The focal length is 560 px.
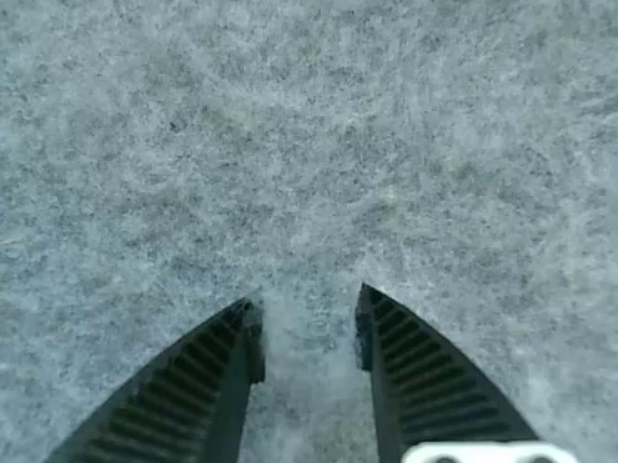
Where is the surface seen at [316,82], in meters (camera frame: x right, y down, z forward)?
(0.002, -0.035, 0.133)

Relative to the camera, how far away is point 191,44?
0.444 ft

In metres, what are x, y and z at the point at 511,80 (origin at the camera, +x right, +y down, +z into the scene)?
(0.047, -0.035, 0.132)

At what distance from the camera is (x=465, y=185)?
130 millimetres

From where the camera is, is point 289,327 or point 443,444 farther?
point 289,327

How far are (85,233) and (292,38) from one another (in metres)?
0.068

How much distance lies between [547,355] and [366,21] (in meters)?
0.087

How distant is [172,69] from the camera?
0.135m

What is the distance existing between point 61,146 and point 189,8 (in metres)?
0.045

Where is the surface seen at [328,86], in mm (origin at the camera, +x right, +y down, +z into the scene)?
(5, -34, 133)

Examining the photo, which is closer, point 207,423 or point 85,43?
point 207,423

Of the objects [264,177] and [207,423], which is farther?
[264,177]

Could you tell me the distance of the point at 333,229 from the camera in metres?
0.130

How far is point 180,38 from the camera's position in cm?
13.5

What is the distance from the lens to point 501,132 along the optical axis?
5.15 inches

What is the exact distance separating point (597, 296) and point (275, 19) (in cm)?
9.7

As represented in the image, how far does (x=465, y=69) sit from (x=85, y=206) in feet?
0.312

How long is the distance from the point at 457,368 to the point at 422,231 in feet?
0.117

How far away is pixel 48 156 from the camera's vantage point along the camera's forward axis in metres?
0.134

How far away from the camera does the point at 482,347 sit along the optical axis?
0.127 meters

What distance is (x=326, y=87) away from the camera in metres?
0.133
